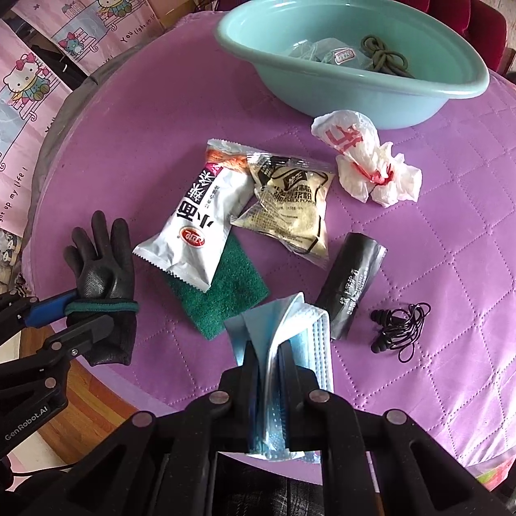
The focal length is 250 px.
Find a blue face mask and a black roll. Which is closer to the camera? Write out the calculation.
Blue face mask: pixel (291, 319), depth ~ 11.6 cm
Black roll: pixel (357, 264), depth ~ 16.1 cm
Compare the depths: 11.6 < 16.1
Closer to the camera: blue face mask
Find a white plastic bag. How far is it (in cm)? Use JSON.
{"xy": [368, 170], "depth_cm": 15.5}
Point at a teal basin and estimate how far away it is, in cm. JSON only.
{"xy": [328, 83], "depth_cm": 13.5}
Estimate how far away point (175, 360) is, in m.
0.20
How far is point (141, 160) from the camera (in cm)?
23.5
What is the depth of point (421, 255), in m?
0.17
